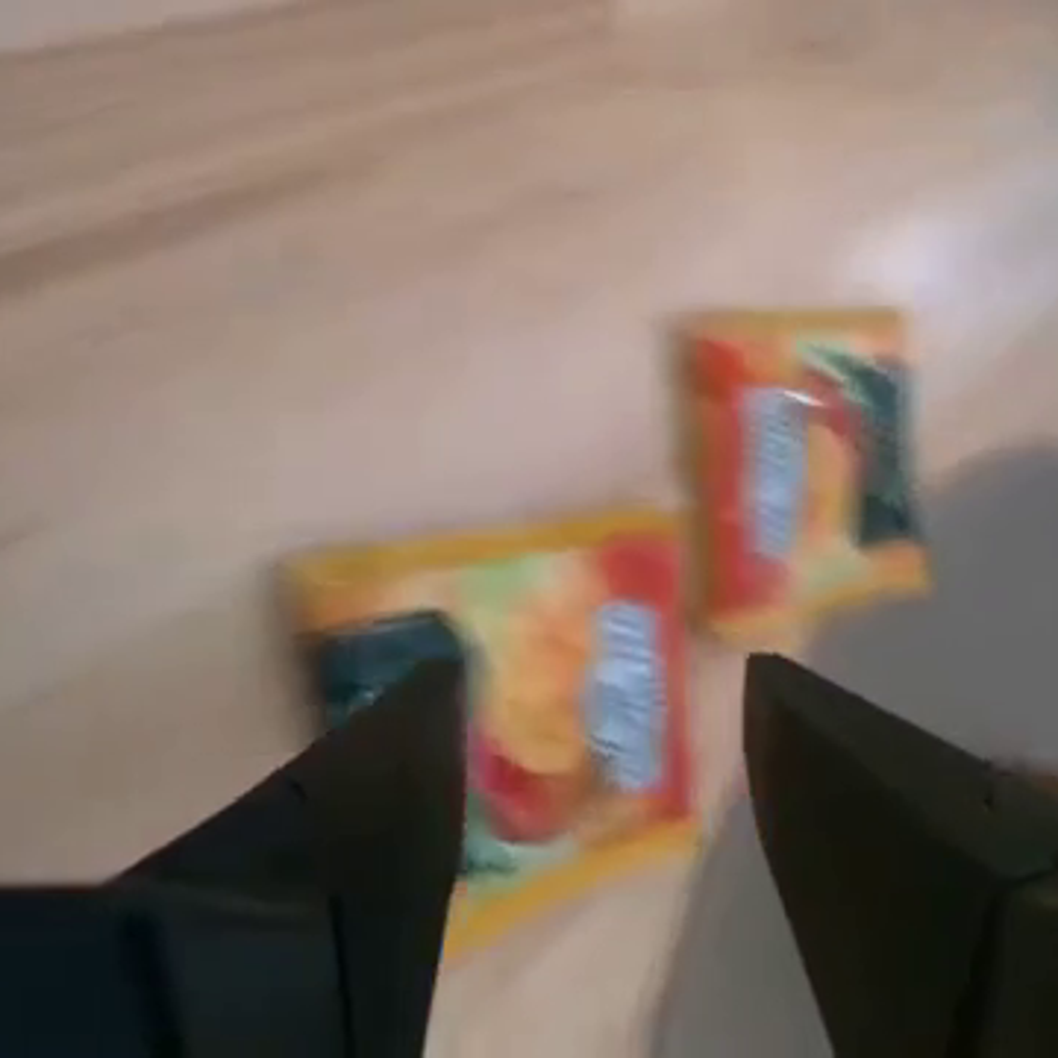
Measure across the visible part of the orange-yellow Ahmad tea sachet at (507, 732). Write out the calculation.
Physical span ~ 6.2 cm
Opposite edges: (481, 537), (531, 912)
Span in pixels = sqrt((531 - 481)**2 + (912 - 537)**2) = 378 px
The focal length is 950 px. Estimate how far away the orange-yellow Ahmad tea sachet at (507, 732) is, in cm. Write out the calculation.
Depth = focal length * physical span / span in pixels = 950 * 6.2 / 378 = 15.6 cm
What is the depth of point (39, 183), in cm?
10.9
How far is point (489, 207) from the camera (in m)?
0.150
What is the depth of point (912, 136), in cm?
23.0
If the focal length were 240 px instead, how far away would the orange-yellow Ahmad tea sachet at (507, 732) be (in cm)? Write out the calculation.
Depth = focal length * physical span / span in pixels = 240 * 6.2 / 378 = 3.9 cm
